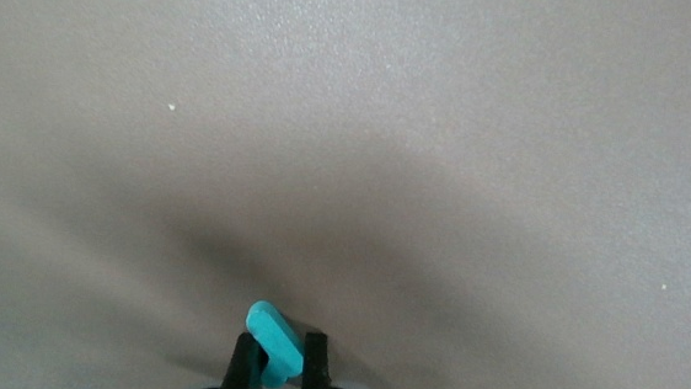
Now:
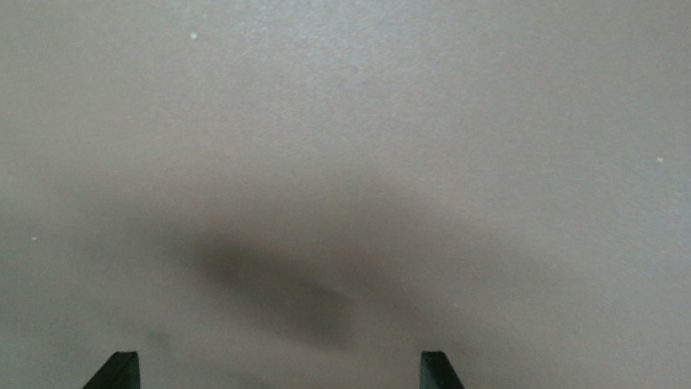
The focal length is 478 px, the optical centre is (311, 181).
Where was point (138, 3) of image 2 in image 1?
[112, 65]
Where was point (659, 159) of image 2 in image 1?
[660, 288]
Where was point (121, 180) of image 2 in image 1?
[79, 252]
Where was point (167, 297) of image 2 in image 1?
[121, 378]
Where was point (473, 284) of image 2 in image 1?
out of view
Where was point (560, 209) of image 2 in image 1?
[548, 329]
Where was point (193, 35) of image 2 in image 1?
[171, 106]
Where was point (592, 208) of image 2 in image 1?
[582, 331]
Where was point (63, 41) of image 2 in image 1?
[26, 98]
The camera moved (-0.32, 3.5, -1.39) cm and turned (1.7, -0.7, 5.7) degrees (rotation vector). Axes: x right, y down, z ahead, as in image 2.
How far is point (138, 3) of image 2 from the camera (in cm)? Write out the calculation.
Same point in image 1: (112, 65)
Lens distortion: small
Corrected for the turn = (112, 65) rotated by (-1.7, 0.7, -5.7) degrees = (110, 100)
Parallax in y = 100 - 3 = 97 px
Pixels from centre = 100 - 181 = -81 px
Depth = (focal length × move down - pixels from centre × move ahead) / parallax = (478 × 3.5 - (-81) × (-1.39)) / 97 = (1673 - 112.59) / 97 = 1560.41 / 97 = 16.1 cm
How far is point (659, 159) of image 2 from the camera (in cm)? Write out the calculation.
Same point in image 1: (660, 288)
Lens distortion: small
Corrected for the turn = (660, 288) rotated by (-1.7, 0.7, -5.7) degrees = (681, 268)
Parallax in y = 268 - 159 = 109 px
Pixels from centre = 268 - 181 = 87 px
Depth = (focal length × move down - pixels from centre × move ahead) / parallax = (478 × 3.5 - 87 × (-1.39)) / 109 = (1673 - (-120.93)) / 109 = 1793.93 / 109 = 16.5 cm
